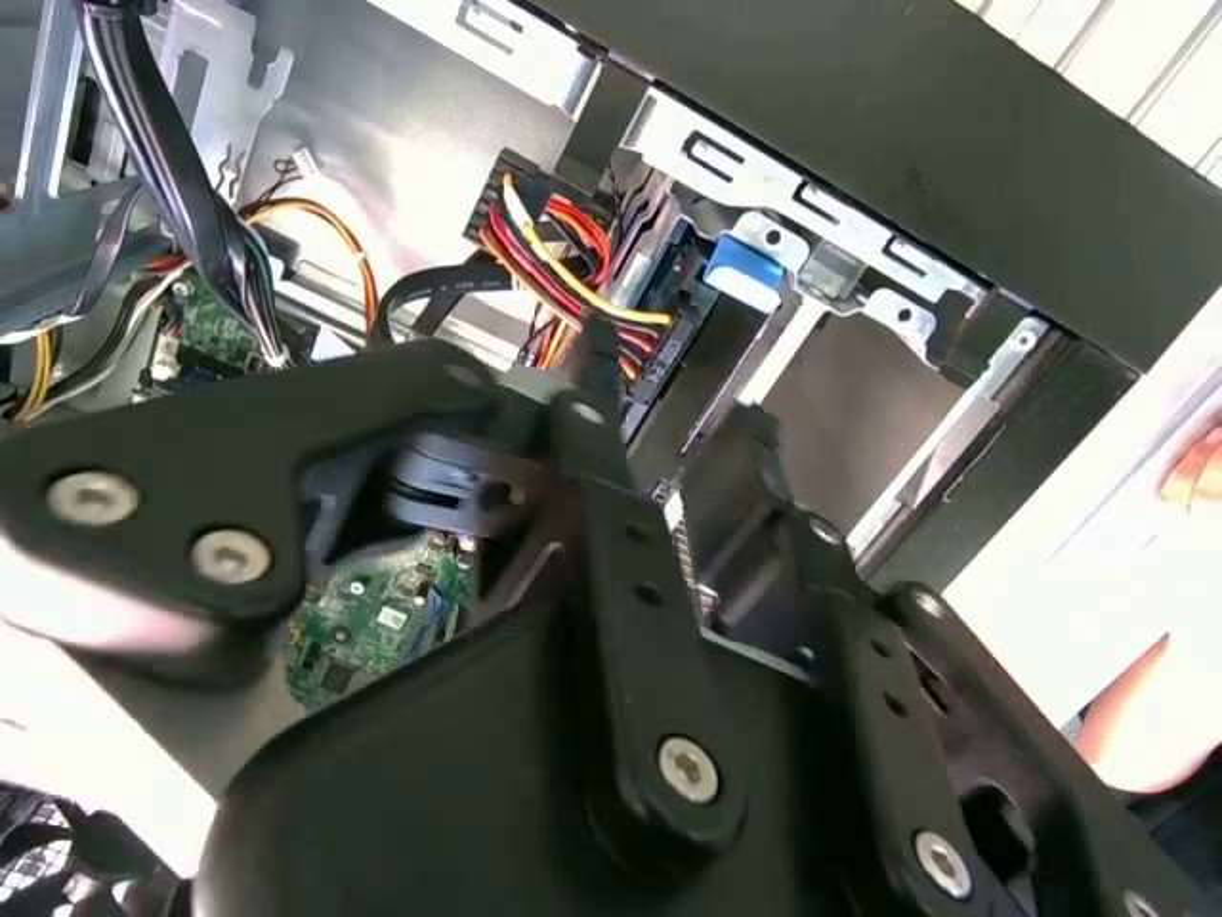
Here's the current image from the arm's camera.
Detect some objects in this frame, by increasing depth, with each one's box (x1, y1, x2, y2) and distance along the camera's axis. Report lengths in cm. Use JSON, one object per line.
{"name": "blue plastic latch", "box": [703, 235, 785, 313], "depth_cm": 16.0}
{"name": "black cable", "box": [74, 0, 244, 313], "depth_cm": 18.1}
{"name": "black cable", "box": [369, 256, 514, 346], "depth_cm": 19.8}
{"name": "black cable", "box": [67, 183, 143, 317], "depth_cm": 22.7}
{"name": "silver metal bracket", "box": [158, 0, 294, 204], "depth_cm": 24.2}
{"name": "black cable", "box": [242, 225, 288, 369], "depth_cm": 24.4}
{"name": "black cable", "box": [412, 250, 495, 336], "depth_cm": 27.1}
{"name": "green circuit board", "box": [176, 275, 258, 367], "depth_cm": 31.9}
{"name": "black cable", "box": [46, 277, 158, 403], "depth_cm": 32.1}
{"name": "green circuit board", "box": [286, 535, 474, 711], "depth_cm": 39.2}

